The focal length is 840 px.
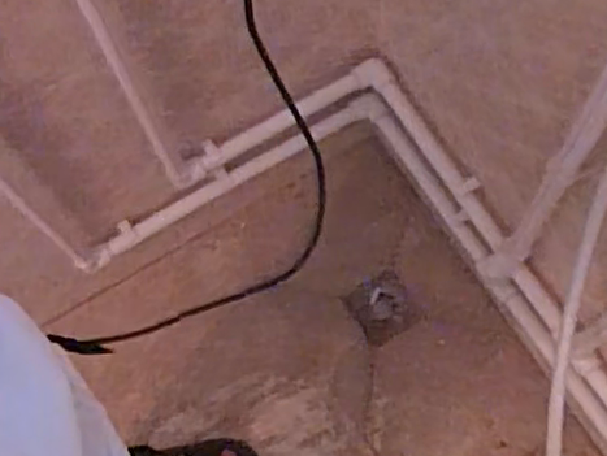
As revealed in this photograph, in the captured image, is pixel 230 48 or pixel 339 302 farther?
pixel 339 302

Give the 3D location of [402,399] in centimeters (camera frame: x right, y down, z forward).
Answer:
(16.5, 28.7, 140.5)

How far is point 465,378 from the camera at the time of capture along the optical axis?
1.400 metres

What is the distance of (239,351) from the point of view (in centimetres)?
144.1

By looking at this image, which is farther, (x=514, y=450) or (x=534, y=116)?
(x=514, y=450)

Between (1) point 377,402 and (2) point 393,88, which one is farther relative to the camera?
(1) point 377,402

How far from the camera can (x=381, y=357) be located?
142.5 cm

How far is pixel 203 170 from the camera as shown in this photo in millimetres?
1228

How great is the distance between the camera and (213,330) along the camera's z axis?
4.759 ft

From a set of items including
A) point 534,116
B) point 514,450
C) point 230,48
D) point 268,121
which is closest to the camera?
point 534,116

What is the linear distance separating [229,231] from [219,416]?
0.317m

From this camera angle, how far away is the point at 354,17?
3.560 ft

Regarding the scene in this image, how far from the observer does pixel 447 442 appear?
1376mm

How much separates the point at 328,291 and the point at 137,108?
54.7 centimetres

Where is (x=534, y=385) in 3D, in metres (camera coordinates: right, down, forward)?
(0.379, 0.258, 1.371)

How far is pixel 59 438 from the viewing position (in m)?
0.343

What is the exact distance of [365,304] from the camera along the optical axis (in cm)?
144.9

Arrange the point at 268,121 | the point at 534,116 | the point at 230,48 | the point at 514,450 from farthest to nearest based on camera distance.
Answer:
1. the point at 514,450
2. the point at 268,121
3. the point at 230,48
4. the point at 534,116

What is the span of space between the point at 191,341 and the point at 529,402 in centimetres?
57.5

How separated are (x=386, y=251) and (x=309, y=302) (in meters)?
0.161

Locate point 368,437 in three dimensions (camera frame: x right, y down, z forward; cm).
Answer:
(10.8, 34.6, 139.3)

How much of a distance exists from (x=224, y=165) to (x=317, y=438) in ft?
1.580

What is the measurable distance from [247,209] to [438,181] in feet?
1.234
